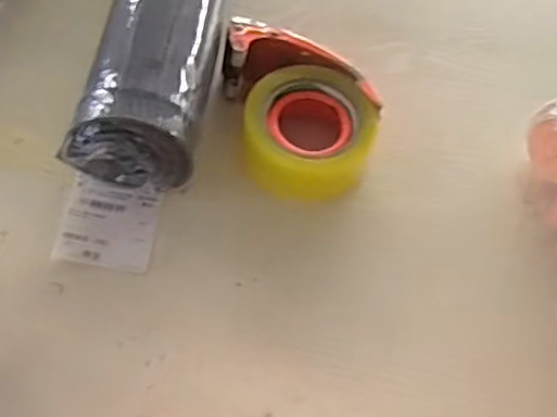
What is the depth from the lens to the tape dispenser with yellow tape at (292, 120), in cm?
60.1
